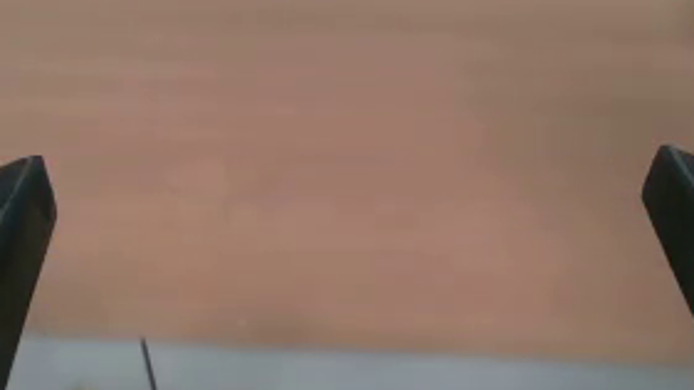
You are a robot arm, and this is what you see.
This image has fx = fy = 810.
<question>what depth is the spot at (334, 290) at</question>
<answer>It's about 37.9 cm away.</answer>
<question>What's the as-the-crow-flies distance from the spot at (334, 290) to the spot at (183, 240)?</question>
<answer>Around 8.1 cm, point to point.</answer>
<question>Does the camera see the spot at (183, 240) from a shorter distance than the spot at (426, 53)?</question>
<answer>Yes.</answer>
